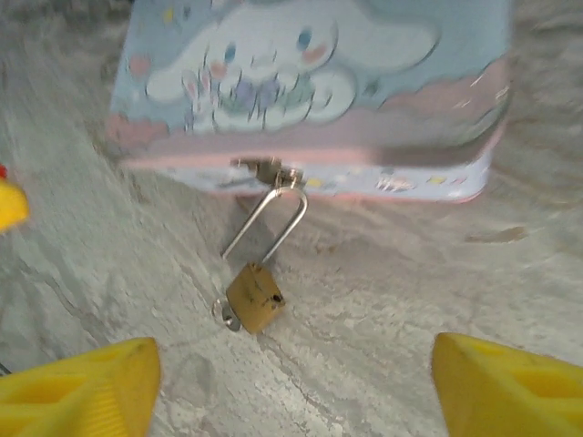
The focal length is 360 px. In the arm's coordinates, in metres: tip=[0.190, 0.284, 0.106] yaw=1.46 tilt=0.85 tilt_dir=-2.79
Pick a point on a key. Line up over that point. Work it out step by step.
Key: at (226, 314)
Going straight down, the gripper lands at: (382, 337)
Gap right in the picture ≈ -0.091 m
Gap up in the picture ≈ 0.012 m
Picture right, in the arm's axes = (cos(yaw), sin(yaw)) = (cos(1.46), sin(1.46)) = (0.111, 0.994)
Picture up, in the arm's axes = (-sin(yaw), cos(yaw)) = (-0.994, 0.111)
Move = gap right · picture right + gap up · picture up = -0.091 · (0.111, 0.994) + 0.012 · (-0.994, 0.111) = (-0.022, -0.089) m
New position = tip + move = (0.190, 0.284) + (-0.022, -0.089) = (0.168, 0.195) m
Distance to move = √((-0.022)² + (-0.089)²) = 0.092 m
Lined up already (within 0.02 m)? 0.092 ≥ 0.02, so no
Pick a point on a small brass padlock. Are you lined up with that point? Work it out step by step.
Small brass padlock: at (255, 296)
Going straight down, the gripper lands at: (382, 337)
Gap right in the picture ≈ -0.062 m
Gap up in the picture ≈ 0.021 m
Picture right, in the arm's axes = (cos(yaw), sin(yaw)) = (cos(1.46), sin(1.46)) = (0.111, 0.994)
Picture up, in the arm's axes = (-sin(yaw), cos(yaw)) = (-0.994, 0.111)
Move = gap right · picture right + gap up · picture up = -0.062 · (0.111, 0.994) + 0.021 · (-0.994, 0.111) = (-0.028, -0.059) m
New position = tip + move = (0.190, 0.284) + (-0.028, -0.059) = (0.162, 0.225) m
Distance to move = √((-0.028)² + (-0.059)²) = 0.065 m
Lined up (within 0.02 m)? 0.065 ≥ 0.02, so no
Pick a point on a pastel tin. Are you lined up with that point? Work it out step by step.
Pastel tin: at (319, 82)
Going straight down, the gripper lands at: (382, 337)
Gap right in the picture ≈ 0.004 m
Gap up in the picture ≈ 0.089 m
Picture right, in the arm's axes = (cos(yaw), sin(yaw)) = (cos(1.46), sin(1.46)) = (0.111, 0.994)
Picture up, in the arm's axes = (-sin(yaw), cos(yaw)) = (-0.994, 0.111)
Move = gap right · picture right + gap up · picture up = 0.004 · (0.111, 0.994) + 0.089 · (-0.994, 0.111) = (-0.088, 0.014) m
New position = tip + move = (0.190, 0.284) + (-0.088, 0.014) = (0.102, 0.298) m
Distance to move = √((-0.088)² + 0.014²) = 0.089 m
Lined up (within 0.02 m)? 0.089 ≥ 0.02, so no
